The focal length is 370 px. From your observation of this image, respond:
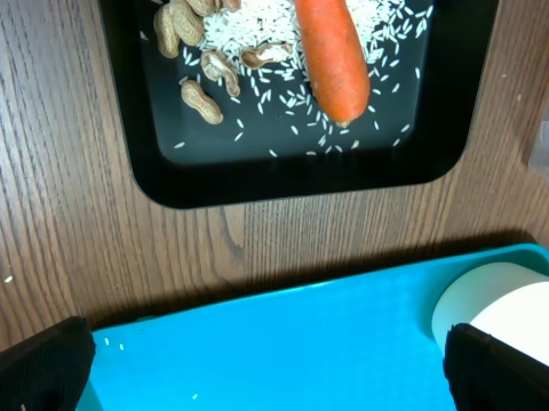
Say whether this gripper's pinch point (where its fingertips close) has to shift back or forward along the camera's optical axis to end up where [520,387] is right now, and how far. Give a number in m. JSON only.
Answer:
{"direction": "back", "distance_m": 0.026}

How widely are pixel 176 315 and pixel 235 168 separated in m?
0.120

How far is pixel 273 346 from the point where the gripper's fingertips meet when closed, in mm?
231

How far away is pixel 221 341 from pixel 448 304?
192mm

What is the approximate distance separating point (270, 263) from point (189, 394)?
0.144 meters

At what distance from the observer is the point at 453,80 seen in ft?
0.699

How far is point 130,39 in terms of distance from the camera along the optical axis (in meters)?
0.184

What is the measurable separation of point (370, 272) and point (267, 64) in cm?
17.3

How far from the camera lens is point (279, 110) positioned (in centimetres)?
22.2

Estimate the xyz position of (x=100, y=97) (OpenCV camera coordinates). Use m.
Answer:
(-0.096, -0.059, 0.202)

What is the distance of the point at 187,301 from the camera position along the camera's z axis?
27.5cm

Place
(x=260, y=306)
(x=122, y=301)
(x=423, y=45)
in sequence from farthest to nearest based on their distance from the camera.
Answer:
(x=260, y=306) → (x=122, y=301) → (x=423, y=45)

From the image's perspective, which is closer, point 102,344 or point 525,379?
point 525,379

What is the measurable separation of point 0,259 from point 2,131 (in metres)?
0.085

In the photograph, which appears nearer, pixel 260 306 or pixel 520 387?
pixel 520 387

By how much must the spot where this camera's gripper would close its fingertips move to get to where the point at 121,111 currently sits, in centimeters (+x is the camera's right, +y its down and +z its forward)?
(-6.9, -7.8, 7.5)

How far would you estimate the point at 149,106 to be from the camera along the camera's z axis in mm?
205

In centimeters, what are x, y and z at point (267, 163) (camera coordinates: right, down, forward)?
(-0.5, -2.6, 23.5)

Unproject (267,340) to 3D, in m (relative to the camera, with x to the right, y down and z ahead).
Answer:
(-0.006, 0.112, 0.306)

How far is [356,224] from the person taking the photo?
275 mm

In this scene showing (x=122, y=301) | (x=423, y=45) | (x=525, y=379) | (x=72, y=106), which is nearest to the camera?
(x=525, y=379)

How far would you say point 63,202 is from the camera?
0.224 metres

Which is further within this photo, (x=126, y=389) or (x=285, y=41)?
(x=126, y=389)

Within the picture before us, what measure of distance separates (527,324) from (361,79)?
0.796 ft

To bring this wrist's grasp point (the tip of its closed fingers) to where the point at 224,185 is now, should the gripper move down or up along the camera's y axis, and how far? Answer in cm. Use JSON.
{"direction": "up", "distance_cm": 4.6}

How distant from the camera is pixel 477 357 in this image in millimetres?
82

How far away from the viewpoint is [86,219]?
232 millimetres
